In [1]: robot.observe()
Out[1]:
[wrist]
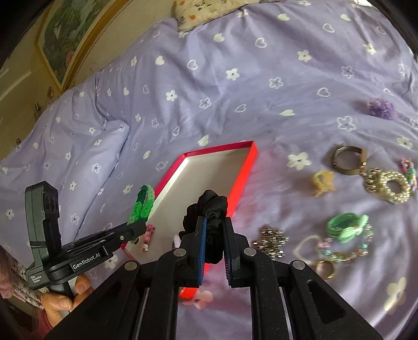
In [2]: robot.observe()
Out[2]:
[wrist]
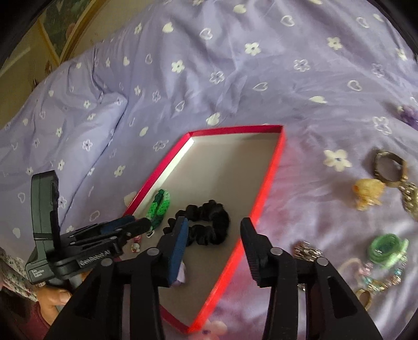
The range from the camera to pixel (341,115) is 196 mm.
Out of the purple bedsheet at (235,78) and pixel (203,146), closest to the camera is pixel (203,146).
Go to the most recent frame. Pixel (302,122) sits 231 mm from the camera.
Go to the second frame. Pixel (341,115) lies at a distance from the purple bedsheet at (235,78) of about 296 mm.
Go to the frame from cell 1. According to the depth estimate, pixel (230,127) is 410 mm from the camera.
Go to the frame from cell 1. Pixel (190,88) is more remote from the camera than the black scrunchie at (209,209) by 374 mm.
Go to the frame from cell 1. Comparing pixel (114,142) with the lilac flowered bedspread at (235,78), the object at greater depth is pixel (114,142).
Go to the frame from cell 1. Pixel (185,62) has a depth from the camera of 438 mm.
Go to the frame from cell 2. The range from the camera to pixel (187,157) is 324 mm.
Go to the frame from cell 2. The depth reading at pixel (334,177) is 159 mm.
